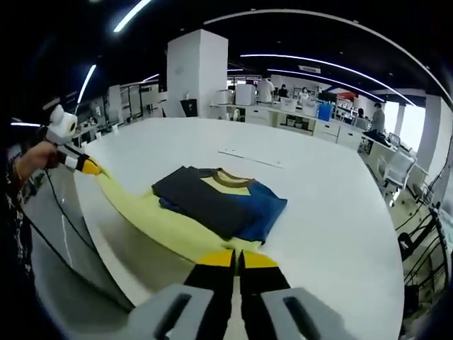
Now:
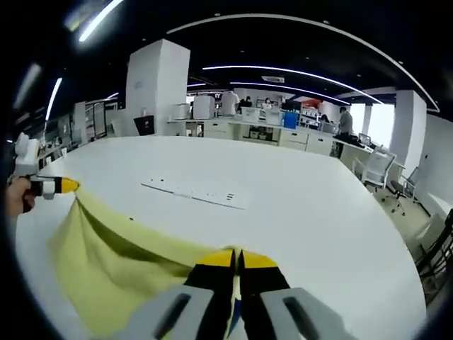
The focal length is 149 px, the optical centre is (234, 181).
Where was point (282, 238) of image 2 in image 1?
[305, 184]
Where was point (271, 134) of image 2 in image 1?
[307, 123]
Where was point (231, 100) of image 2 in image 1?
[267, 88]
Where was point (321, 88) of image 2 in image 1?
[356, 82]
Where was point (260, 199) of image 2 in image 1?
[295, 166]
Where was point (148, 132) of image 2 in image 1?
[192, 114]
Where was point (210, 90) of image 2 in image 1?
[247, 75]
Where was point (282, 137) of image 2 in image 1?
[316, 127]
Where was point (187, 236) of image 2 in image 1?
[257, 177]
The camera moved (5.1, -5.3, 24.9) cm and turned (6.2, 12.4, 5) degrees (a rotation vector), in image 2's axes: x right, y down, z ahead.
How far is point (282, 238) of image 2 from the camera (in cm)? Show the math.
Match in image 1: (305, 184)
Lens distortion: too large to triangulate
Estimated depth: about 23.1 cm
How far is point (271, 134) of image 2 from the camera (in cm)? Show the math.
Match in image 1: (307, 123)
Lens distortion: too large to triangulate
Estimated depth: about 438.9 cm
